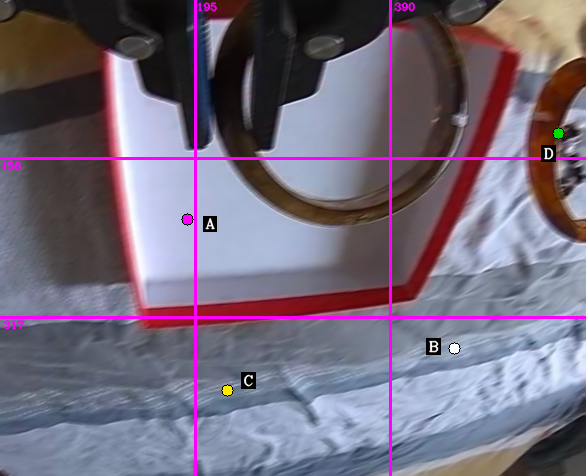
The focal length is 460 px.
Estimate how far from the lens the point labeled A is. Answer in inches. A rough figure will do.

11

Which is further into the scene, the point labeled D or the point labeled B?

point labeled B

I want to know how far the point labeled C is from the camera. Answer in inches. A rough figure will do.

20

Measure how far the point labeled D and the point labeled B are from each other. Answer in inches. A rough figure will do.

19

